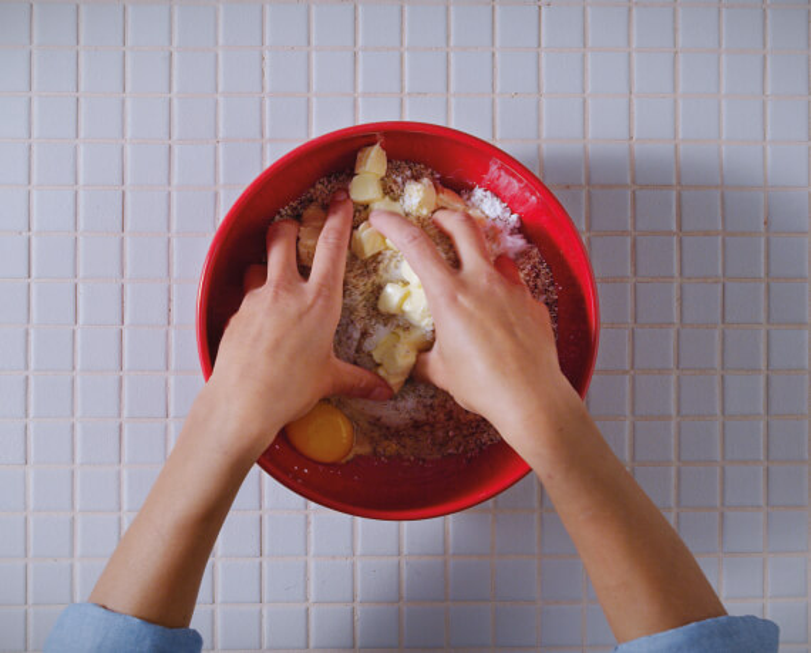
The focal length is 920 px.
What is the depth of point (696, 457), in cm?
64.1
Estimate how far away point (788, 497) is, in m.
0.645
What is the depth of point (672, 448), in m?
0.640
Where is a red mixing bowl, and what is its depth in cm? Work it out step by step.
Pixel: (456, 174)
Edge pixels: (396, 123), (410, 518)
Size in pixels = √((410 - 396)² + (518 - 123)²) = 395 px
Physical size ≈ 24.7 cm
Depth = focal length × physical size / size in pixels = 920 × 24.7 / 395 = 57.5 cm
